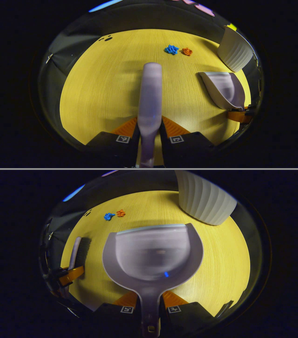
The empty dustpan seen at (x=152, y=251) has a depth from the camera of 6in.
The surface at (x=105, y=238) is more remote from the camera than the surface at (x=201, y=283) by 3in.
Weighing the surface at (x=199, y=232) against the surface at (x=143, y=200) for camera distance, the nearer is the surface at (x=199, y=232).
